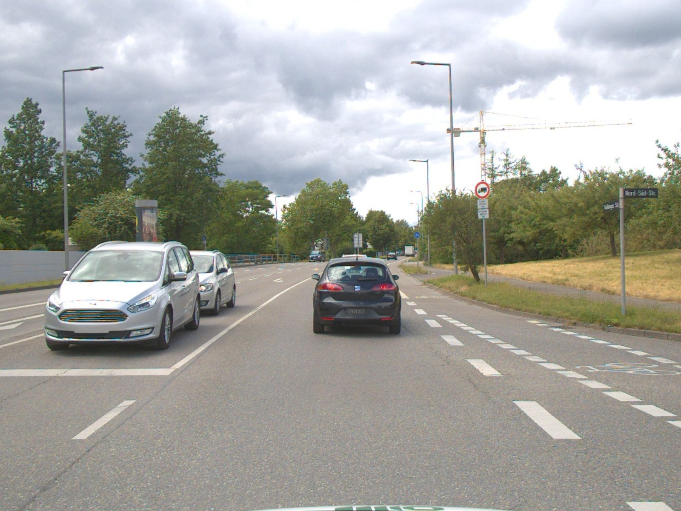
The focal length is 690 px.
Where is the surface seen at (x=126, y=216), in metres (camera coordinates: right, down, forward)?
(-15.57, -2.69, 50.23)

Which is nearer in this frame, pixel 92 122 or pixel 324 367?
pixel 324 367

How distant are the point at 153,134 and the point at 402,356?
6111 cm

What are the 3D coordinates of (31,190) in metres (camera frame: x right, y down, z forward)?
(-32.24, -6.48, 72.27)

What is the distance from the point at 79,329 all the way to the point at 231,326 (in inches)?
181

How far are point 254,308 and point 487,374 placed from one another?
37.7 feet

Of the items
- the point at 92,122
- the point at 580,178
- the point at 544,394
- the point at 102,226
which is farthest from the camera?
the point at 92,122

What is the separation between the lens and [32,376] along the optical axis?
8676 millimetres

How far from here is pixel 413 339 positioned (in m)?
12.6

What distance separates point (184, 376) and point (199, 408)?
186cm

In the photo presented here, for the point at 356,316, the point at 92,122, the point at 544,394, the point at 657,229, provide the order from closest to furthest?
the point at 544,394
the point at 356,316
the point at 657,229
the point at 92,122

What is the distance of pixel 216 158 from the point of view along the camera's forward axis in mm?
73235

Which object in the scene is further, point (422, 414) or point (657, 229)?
point (657, 229)

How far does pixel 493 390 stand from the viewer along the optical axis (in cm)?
789

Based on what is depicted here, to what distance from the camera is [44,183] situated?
71.1m

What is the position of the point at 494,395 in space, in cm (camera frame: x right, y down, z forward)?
(170, 147, 756)

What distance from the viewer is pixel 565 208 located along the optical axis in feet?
125

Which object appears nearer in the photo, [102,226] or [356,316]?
[356,316]

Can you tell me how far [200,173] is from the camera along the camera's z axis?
227ft

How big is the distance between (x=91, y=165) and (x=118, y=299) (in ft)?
208

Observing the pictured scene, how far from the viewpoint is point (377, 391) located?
7784 millimetres

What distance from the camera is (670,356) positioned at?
416 inches

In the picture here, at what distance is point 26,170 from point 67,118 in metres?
43.7
